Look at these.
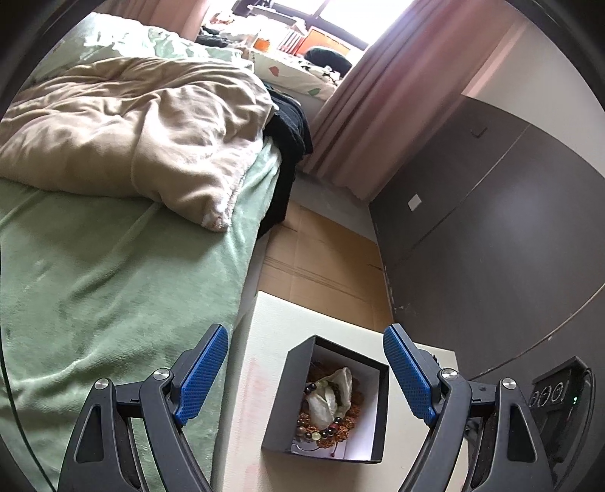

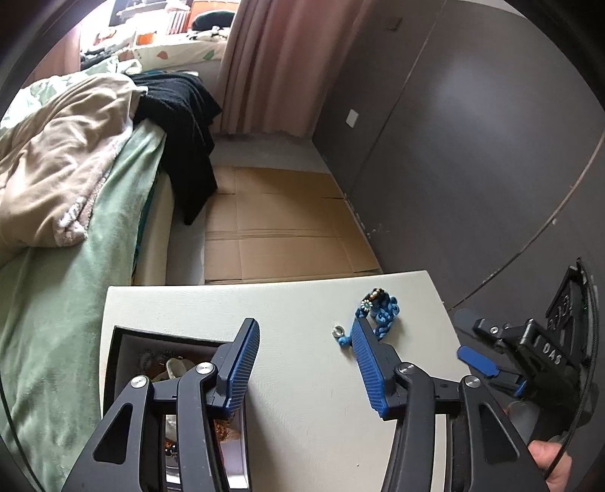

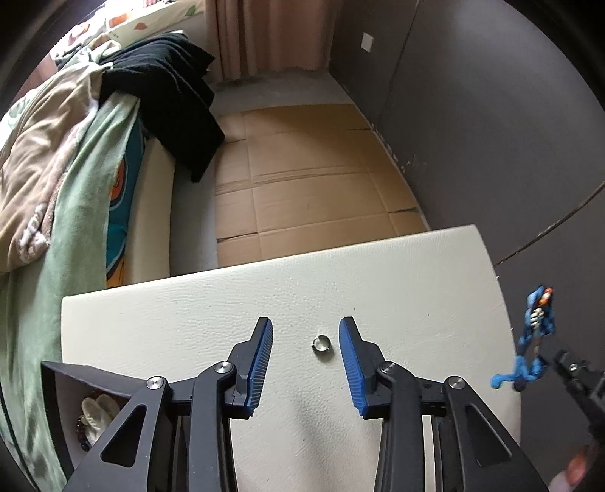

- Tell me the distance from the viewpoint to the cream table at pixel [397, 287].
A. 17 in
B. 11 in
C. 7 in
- C. 7 in
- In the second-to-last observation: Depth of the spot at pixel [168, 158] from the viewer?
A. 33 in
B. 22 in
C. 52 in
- B. 22 in
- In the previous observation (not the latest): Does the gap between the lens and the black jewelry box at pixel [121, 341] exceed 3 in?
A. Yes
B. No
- A. Yes
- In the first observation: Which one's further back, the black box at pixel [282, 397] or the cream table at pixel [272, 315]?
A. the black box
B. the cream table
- B. the cream table
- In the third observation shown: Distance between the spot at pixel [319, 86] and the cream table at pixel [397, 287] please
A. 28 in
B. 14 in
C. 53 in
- C. 53 in
